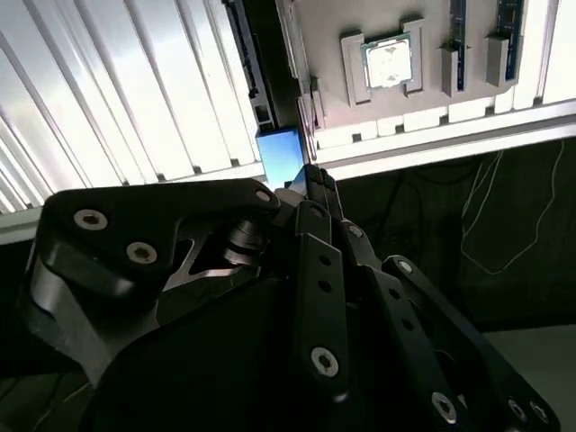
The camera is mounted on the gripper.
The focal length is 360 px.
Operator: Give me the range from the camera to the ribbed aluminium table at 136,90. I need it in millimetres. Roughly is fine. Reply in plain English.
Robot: The camera sees the ribbed aluminium table at 136,90 at a depth of 315 mm.
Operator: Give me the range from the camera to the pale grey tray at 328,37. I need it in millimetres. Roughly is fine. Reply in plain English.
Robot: The camera sees the pale grey tray at 328,37 at a depth of 280 mm.
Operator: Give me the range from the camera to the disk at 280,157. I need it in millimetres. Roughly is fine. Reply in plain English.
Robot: The camera sees the disk at 280,157 at a depth of 174 mm.
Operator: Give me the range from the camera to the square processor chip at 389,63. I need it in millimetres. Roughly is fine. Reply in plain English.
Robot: The camera sees the square processor chip at 389,63 at a depth of 279 mm.
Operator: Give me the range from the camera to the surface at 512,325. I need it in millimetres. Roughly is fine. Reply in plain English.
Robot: The camera sees the surface at 512,325 at a depth of 1673 mm.
